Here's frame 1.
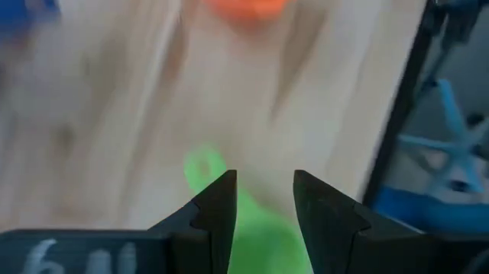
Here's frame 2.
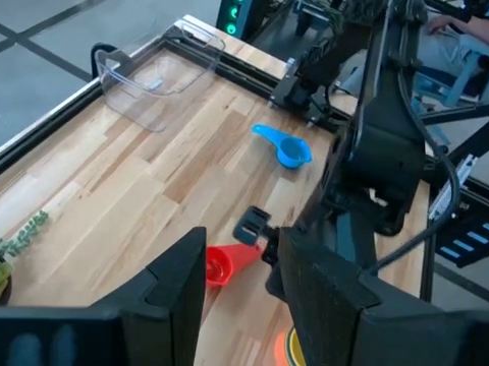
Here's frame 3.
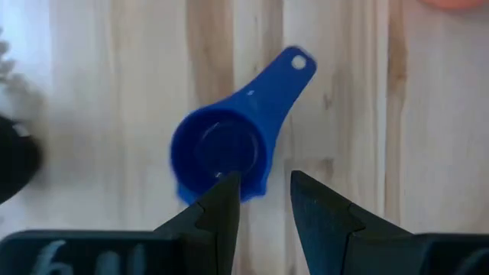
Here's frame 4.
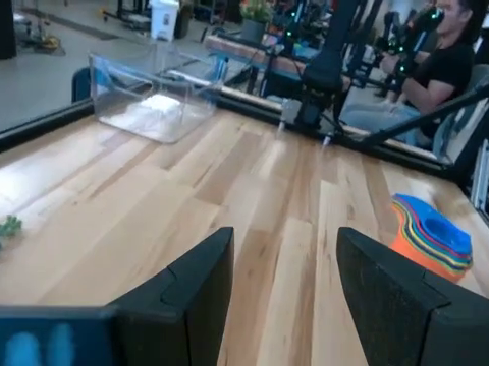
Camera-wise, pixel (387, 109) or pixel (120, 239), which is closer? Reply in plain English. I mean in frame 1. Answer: Pixel (120, 239) is the nearer one.
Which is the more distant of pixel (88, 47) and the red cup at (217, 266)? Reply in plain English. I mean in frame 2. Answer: pixel (88, 47)
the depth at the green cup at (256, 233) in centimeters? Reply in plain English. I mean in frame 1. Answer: Estimated at 23.9 cm.
